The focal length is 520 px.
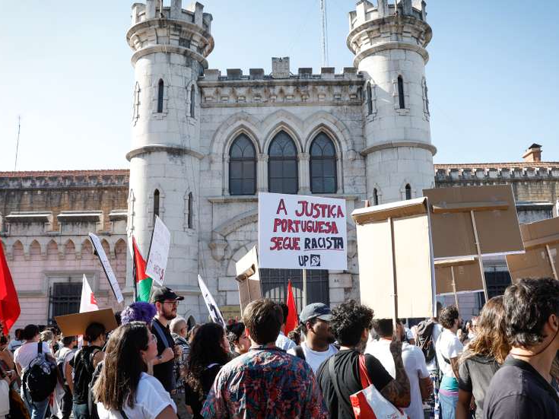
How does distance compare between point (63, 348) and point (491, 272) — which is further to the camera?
point (491, 272)

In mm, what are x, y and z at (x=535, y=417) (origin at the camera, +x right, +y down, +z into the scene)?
(1036, 845, 2093)

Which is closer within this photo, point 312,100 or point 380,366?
point 380,366

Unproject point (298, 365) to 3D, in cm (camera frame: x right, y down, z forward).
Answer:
(11, 90, 300)

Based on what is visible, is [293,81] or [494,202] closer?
[494,202]

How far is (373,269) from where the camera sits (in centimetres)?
545

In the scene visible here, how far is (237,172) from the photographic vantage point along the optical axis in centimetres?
1743

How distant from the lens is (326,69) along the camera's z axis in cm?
1785

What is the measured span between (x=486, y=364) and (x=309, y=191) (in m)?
13.6

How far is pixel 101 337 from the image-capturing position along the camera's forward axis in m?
5.60

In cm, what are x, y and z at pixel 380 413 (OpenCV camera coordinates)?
(64, 129, 327)

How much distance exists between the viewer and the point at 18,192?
22.5m

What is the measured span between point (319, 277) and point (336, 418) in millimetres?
12879

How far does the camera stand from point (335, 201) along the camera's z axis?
29.1ft

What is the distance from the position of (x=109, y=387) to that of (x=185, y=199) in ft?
44.3

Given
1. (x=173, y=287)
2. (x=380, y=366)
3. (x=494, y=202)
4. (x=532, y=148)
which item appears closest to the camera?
(x=380, y=366)

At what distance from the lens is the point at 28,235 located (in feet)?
58.5

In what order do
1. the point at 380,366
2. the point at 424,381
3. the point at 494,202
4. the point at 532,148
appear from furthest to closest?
1. the point at 532,148
2. the point at 494,202
3. the point at 424,381
4. the point at 380,366

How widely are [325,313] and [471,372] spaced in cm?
114

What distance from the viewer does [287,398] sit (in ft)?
9.53

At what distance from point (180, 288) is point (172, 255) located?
3.42 feet

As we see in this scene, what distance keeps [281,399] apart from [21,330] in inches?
320

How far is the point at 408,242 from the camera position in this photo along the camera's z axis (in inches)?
205
